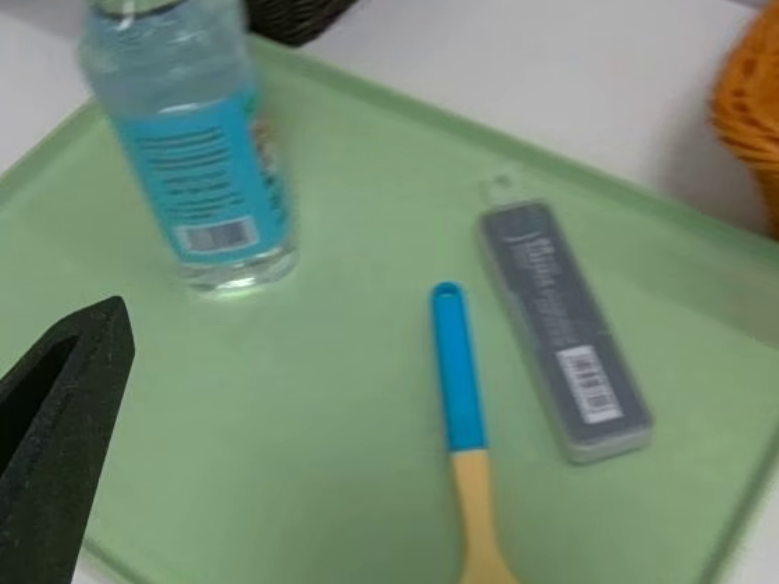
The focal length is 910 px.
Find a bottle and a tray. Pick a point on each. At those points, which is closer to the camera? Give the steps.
Bottle: at (163, 41), depth ≈ 30.6 cm
Tray: at (274, 516), depth ≈ 34.8 cm
Comparison: 30.6 < 34.8
Closer: bottle
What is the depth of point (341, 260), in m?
0.415
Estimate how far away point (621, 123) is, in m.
0.452
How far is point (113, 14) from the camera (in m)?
0.301
